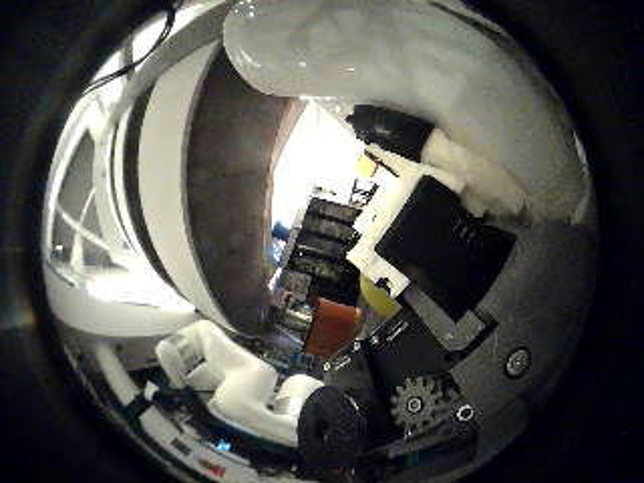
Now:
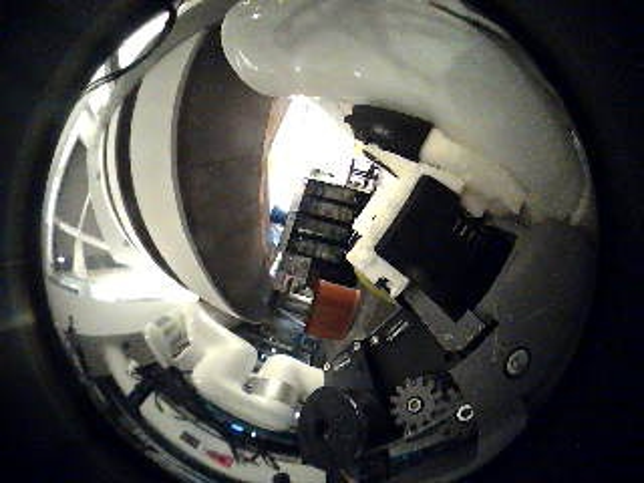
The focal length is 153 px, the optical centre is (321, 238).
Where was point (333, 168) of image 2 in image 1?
[335, 186]
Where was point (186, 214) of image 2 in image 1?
[190, 223]
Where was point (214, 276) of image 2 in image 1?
[214, 289]
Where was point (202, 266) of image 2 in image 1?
[202, 277]
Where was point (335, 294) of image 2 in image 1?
[333, 312]
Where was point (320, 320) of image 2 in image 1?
[318, 339]
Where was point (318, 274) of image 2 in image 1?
[318, 292]
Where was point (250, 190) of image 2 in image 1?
[254, 204]
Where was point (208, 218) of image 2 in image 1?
[212, 230]
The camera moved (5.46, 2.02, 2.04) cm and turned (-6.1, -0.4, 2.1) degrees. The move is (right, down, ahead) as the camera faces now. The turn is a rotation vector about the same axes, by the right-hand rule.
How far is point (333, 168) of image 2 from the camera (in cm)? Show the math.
Same point in image 1: (335, 186)
Lens distortion: small
With the camera's turn undone = (335, 186) rotated by (6.1, 0.4, -2.1) degrees = (334, 167)
Parallax in x = 334 - 333 = 1 px, too small to triangulate
Depth by eye ≈ 384.4 cm
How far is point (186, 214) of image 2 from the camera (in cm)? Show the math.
Same point in image 1: (190, 223)
Lens distortion: too large to triangulate
Depth by eye ≈ 128.9 cm
